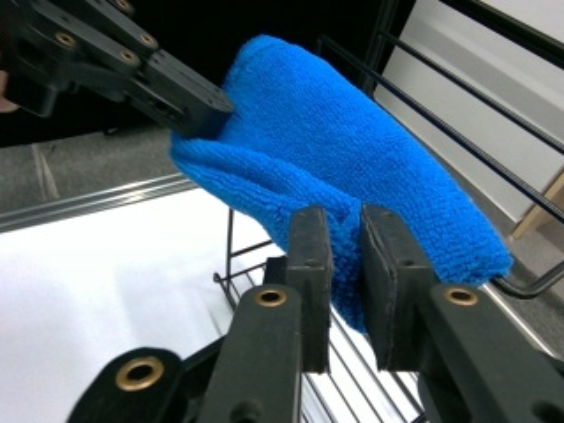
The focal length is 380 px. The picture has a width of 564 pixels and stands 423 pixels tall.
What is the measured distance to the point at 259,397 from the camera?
0.049 m

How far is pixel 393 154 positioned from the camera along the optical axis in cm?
14.5

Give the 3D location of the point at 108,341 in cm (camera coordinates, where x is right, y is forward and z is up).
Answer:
(-15.7, 35.7, -11.8)

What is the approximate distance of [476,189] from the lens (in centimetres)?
144.3

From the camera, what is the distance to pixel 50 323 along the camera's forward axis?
0.362 metres

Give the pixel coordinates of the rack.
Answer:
(552, 212)

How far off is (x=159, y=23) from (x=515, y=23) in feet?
3.248

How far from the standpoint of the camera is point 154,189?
53.15 inches

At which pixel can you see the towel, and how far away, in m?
(323, 140), 0.160 m

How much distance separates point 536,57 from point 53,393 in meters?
1.411

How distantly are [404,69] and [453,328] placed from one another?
1.718 m

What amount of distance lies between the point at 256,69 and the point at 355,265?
0.123 metres

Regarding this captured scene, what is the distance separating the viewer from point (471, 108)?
1.367 metres

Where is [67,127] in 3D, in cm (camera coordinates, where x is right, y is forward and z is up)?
(-70.2, 130.4, 27.6)

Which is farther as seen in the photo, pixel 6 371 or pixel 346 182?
pixel 6 371

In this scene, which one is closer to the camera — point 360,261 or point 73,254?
point 360,261

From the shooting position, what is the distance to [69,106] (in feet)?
4.128

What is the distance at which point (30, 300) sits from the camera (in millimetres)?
375
